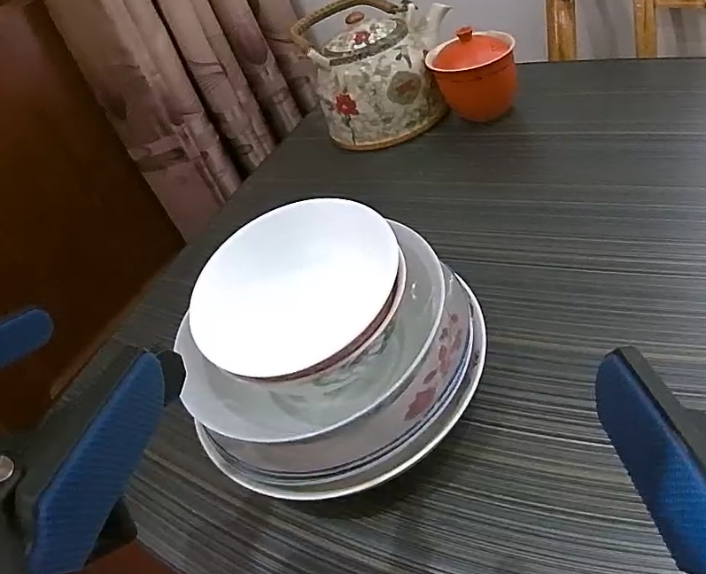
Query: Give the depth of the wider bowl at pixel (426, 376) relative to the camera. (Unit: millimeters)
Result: 248
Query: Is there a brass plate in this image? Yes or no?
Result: No
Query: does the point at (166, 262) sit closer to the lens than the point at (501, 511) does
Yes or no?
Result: No
